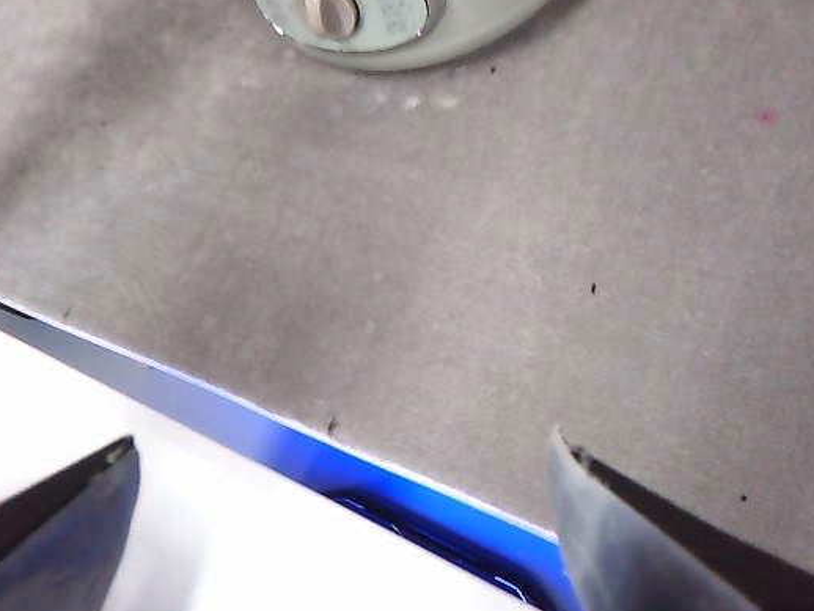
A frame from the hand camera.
Figure out the distance from the fingertips to the knob. Measure in meters.
Answer:
Looks like 0.336 m.
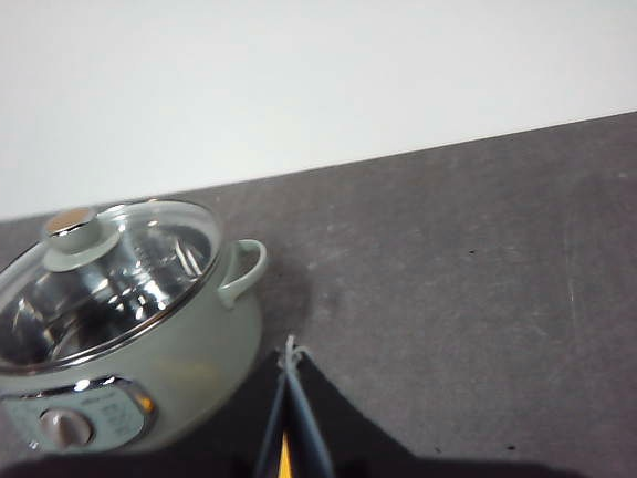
Figure out the distance from the fingertips to the knob located at (68, 428). Measure in meters.
Answer:
Looks like 0.312 m.
